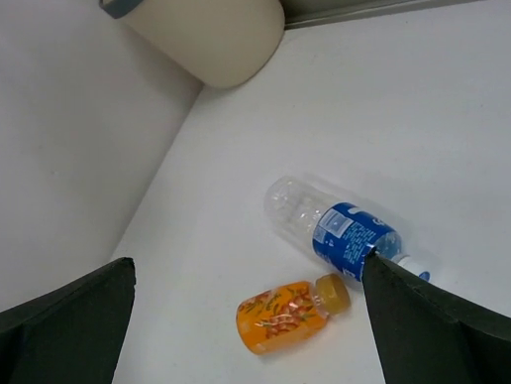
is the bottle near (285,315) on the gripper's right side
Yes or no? yes
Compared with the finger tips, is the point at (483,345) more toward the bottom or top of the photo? bottom
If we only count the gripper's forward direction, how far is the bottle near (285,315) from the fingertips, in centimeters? about 9.3 cm
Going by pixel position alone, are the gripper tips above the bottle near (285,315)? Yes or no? yes
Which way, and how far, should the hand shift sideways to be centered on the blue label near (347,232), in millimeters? 87 mm to the right
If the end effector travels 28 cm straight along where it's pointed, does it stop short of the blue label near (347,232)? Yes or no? no
